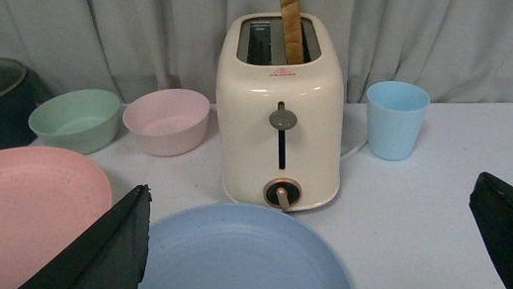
At its longest, the light blue cup at x=397, y=119 measures roughly 10.2cm.
The light blue cup at x=397, y=119 measures 6.6cm across.
Measured point to point, the light blue cup at x=397, y=119 and the blue plate at x=243, y=271 are 24.4cm apart.
The camera is separated from the blue plate at x=243, y=271 by 36.6cm.
Depth-wise, of the cream toaster at x=281, y=125 and the light blue cup at x=397, y=119, the nearer is the cream toaster.
